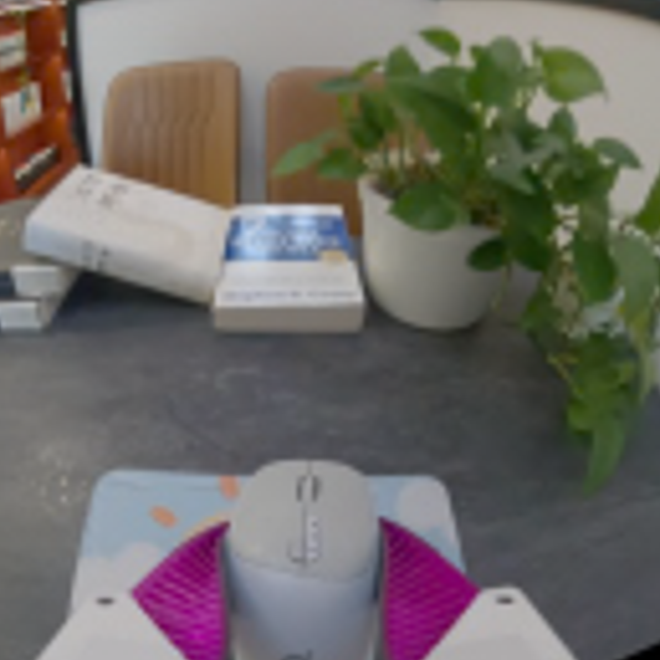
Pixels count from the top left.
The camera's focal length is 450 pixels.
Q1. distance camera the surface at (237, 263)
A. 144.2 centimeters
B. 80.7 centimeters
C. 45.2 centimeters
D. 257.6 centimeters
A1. C

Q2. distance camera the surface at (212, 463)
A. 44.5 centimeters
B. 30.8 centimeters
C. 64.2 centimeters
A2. B

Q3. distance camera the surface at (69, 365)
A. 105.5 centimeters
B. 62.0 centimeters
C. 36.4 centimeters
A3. C

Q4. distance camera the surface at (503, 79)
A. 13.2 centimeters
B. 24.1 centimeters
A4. B

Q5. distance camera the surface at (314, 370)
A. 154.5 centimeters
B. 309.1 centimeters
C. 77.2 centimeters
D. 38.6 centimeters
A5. D

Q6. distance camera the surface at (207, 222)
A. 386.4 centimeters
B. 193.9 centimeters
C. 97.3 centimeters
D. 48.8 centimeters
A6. D

